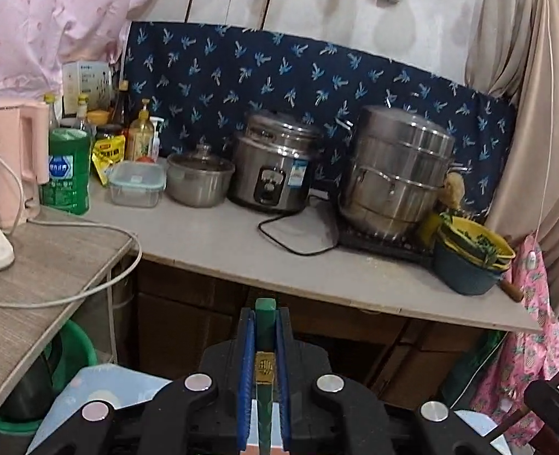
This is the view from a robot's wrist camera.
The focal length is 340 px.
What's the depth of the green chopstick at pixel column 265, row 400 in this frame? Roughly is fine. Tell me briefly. Somewhere near 4 inches.
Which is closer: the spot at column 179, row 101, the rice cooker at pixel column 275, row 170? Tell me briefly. The rice cooker at pixel column 275, row 170 is closer.
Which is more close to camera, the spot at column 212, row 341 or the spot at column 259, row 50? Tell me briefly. The spot at column 212, row 341.
